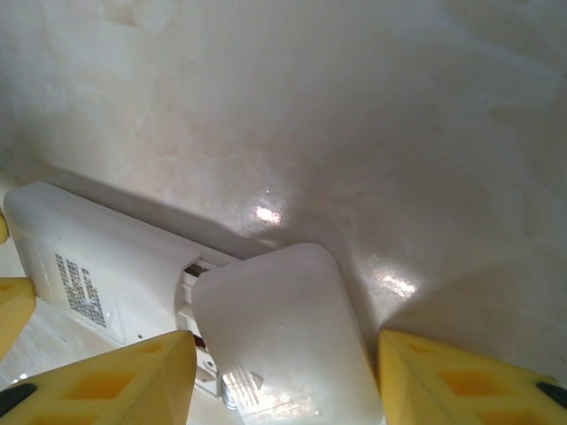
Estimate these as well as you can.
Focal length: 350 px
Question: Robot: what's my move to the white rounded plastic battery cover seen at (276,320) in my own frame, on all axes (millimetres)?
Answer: 2 mm to the left; 13 mm up; 4 mm back

